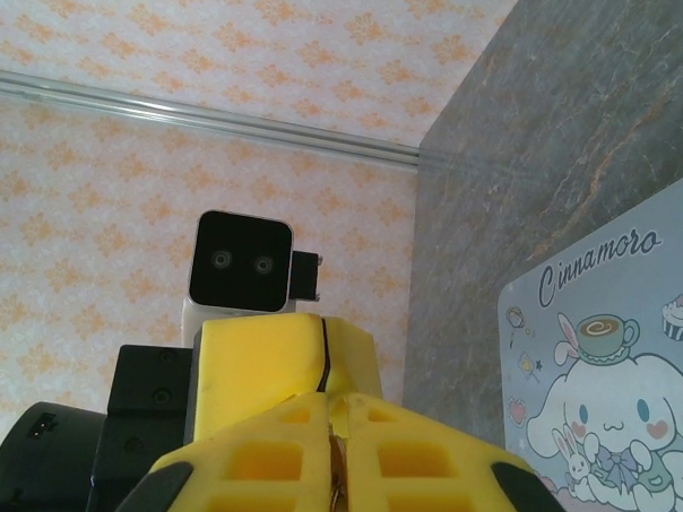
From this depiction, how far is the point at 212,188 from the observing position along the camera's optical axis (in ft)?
2.698

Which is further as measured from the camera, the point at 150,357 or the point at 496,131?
the point at 496,131

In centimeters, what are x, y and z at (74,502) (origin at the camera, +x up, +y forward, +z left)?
(-10.5, 18.8, 11.4)

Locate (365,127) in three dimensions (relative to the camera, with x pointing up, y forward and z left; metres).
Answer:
(0.244, 0.833, -0.046)

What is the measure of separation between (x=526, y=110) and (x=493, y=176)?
0.266 feet

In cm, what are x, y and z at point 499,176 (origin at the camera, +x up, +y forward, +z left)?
(8.8, 48.9, -17.5)

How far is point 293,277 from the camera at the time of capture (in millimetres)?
204

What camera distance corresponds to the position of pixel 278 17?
23.51 inches

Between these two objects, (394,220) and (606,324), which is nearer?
(606,324)

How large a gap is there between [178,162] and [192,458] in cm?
83.5

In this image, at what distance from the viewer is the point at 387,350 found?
800 millimetres

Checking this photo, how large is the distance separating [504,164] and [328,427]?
0.458 metres

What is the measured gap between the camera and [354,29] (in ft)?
1.978

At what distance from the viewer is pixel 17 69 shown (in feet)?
2.532

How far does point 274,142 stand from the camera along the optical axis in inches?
33.80

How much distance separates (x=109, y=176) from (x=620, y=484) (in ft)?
2.792

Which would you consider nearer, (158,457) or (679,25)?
(158,457)

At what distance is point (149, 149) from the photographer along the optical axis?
2.694 feet

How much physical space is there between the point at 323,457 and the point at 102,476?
0.358 feet

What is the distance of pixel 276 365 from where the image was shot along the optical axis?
0.100 meters

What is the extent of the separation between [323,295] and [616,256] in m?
0.634

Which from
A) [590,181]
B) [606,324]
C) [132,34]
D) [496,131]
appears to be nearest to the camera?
[606,324]

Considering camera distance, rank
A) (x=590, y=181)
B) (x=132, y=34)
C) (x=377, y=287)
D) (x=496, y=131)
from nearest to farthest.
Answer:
1. (x=590, y=181)
2. (x=496, y=131)
3. (x=132, y=34)
4. (x=377, y=287)
